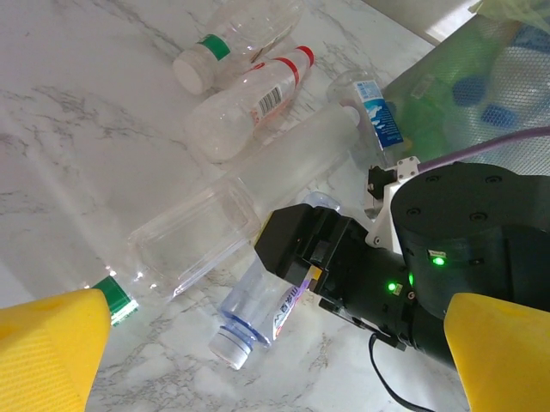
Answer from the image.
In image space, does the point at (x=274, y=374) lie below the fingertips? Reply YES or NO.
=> YES
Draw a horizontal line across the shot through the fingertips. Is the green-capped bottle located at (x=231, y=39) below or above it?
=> above
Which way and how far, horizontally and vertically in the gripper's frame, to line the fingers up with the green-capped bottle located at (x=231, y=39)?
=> 49 millimeters to the left, 52 millimeters up
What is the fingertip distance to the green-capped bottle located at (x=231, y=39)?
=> 312 millimeters
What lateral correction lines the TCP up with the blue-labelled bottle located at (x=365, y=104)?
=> 105 millimeters to the right
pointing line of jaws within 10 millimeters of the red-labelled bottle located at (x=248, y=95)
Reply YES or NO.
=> NO
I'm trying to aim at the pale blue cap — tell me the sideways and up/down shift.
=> 36 millimeters to the left, 155 millimeters down
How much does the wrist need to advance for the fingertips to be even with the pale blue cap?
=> 104 millimeters
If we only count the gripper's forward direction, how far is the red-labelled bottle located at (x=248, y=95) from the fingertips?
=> 257 millimeters
